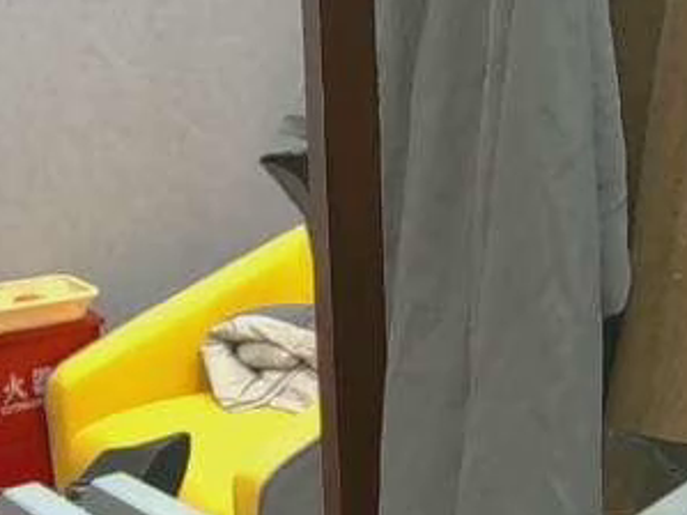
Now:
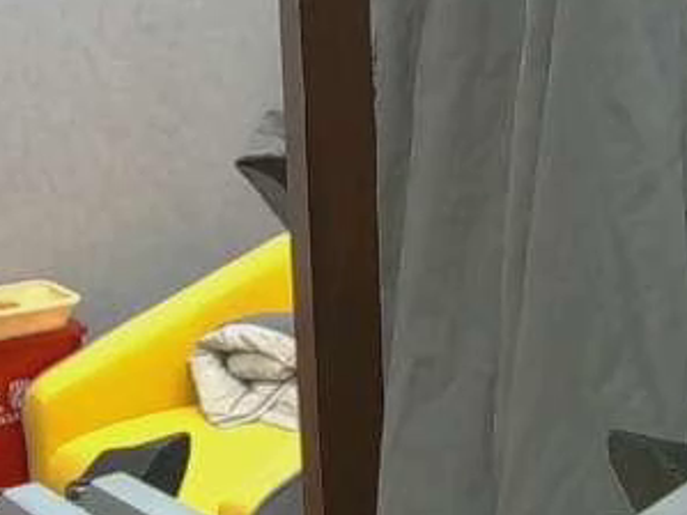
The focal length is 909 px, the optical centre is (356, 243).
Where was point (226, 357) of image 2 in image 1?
[236, 346]
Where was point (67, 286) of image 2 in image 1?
[86, 279]
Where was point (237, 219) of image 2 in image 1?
[245, 217]
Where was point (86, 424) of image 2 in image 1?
[104, 409]
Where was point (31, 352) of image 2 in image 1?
[53, 341]
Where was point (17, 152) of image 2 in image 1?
[38, 154]
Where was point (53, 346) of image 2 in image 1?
[74, 335]
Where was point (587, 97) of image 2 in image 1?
[526, 103]
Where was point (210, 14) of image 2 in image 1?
[219, 23]
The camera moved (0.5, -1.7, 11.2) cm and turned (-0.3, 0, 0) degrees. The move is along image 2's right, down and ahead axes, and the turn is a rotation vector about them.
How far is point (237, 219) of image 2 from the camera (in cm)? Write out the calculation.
Match in image 1: (245, 217)
Lens distortion: small
Corrected for the turn = (245, 217) rotated by (0.3, 0, 0) degrees = (245, 212)
Parallax in x = 245 − 237 = 8 px, too small to triangulate
Depth ≈ 226.4 cm
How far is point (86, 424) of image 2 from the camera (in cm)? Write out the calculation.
Match in image 1: (104, 409)
Lens distortion: small
Corrected for the turn = (104, 409) rotated by (0.3, 0, 0) degrees = (104, 404)
Parallax in y = 404 − 424 = -20 px
Pixels from centre = 404 − 243 = 161 px
Depth = (focal length × move down − pixels from centre × move ahead) ÷ parallax = (909 × (-1.7) − 161 × 11.2) ÷ (-20) = (-1545.3 − 1803.2) ÷ (-20) = -3348.5 ÷ (-20) = 167.4 cm
